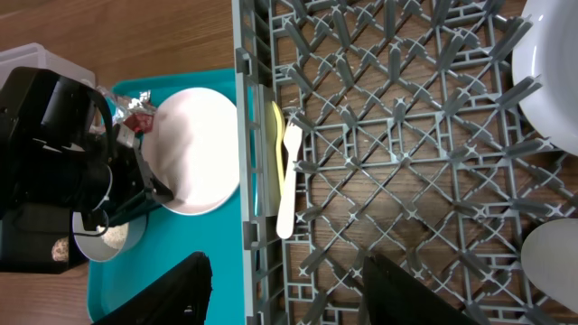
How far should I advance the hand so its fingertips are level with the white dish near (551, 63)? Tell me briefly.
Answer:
Around 217mm forward.
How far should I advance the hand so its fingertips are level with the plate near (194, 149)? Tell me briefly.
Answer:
Around 340mm forward.
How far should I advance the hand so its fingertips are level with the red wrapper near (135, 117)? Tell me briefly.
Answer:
Around 356mm forward.
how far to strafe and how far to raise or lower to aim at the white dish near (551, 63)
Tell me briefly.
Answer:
Approximately 248mm to the right and 41mm up.
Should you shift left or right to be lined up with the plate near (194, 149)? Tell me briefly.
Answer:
I'm going with left.
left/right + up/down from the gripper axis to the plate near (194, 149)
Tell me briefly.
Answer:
It's 142mm to the left and 97mm down.
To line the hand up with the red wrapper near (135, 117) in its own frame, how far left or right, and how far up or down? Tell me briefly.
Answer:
Go 231mm to the left and 53mm down.
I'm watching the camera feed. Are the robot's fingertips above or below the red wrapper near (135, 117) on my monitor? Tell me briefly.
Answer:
The robot's fingertips appear below the red wrapper near (135, 117) in the frame.
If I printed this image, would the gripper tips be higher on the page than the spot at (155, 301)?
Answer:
Yes.
